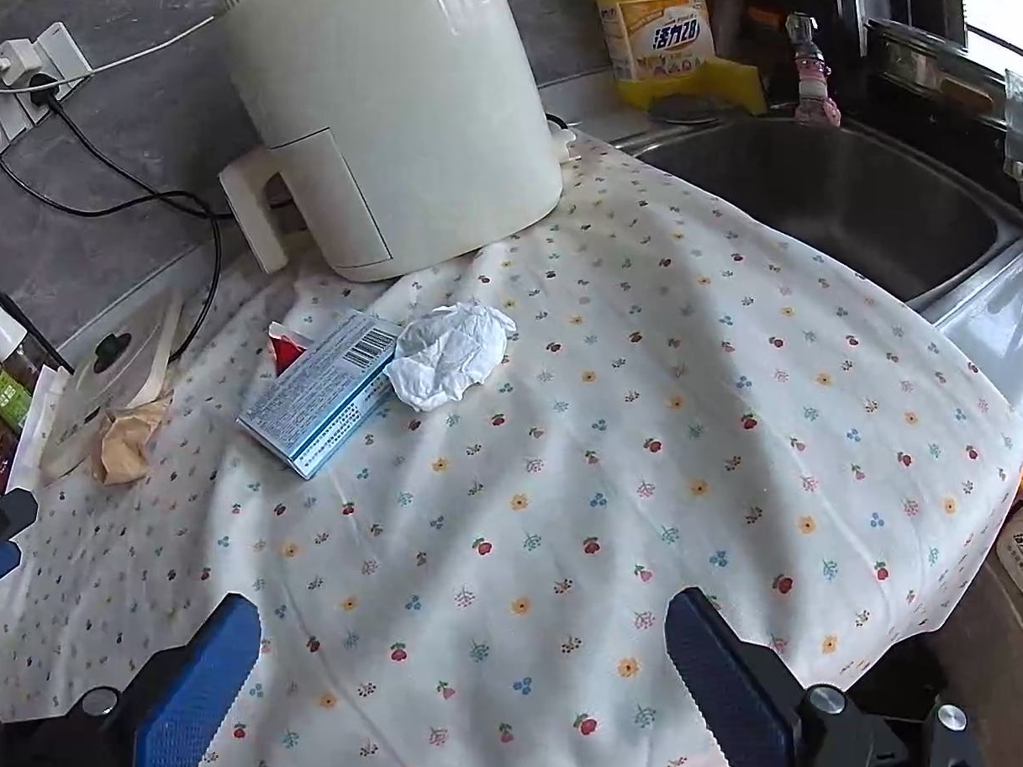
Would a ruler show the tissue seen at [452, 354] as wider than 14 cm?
no
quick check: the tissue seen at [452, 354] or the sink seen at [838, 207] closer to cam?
the tissue
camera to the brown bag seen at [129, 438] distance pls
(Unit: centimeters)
about 32.3 cm
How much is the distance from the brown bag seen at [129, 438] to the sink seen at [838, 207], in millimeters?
about 740 mm
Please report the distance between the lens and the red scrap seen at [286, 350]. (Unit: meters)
about 0.336 m
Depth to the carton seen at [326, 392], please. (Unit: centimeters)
about 28.5 cm
